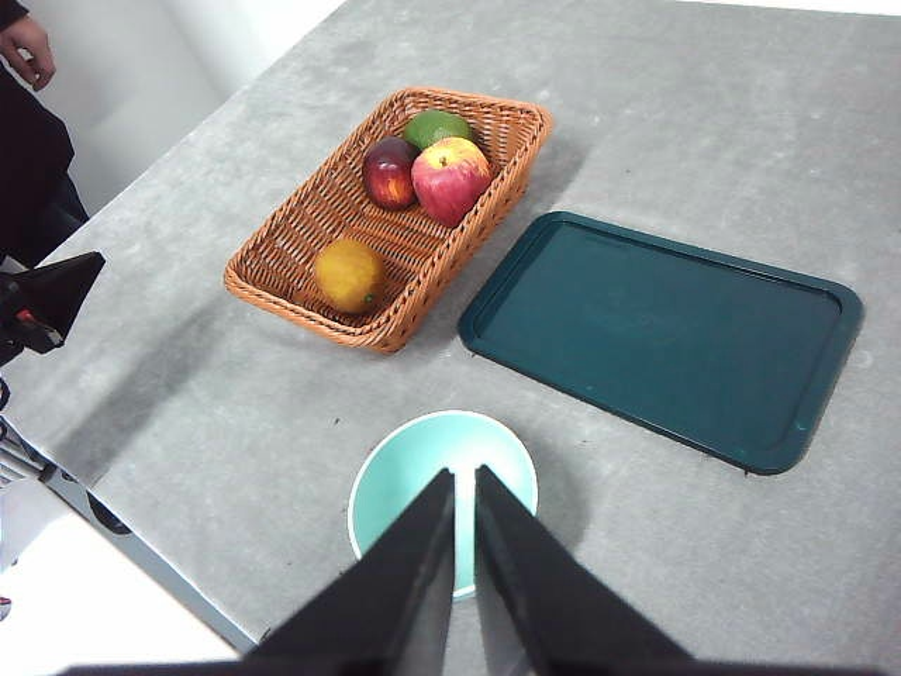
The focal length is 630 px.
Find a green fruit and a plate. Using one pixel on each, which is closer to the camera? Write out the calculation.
Green fruit: at (435, 126), depth ~ 60.9 cm
Plate: at (662, 331), depth ~ 48.1 cm
Depths: 48.1 < 60.9
Closer to the camera: plate
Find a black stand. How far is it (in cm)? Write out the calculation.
Pixel: (41, 303)
Edge pixels: (42, 267), (60, 347)
Span in the image = sqrt((60 - 42)**2 + (347 - 267)**2) = 82 px
True span ~ 6.0 cm
Depth = focal length * true span / span in the image = 630 * 6.0 / 82 = 46.1 cm
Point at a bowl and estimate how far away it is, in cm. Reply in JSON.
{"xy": [401, 486], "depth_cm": 42.9}
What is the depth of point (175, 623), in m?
0.443
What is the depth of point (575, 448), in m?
0.447
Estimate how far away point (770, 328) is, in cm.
46.0
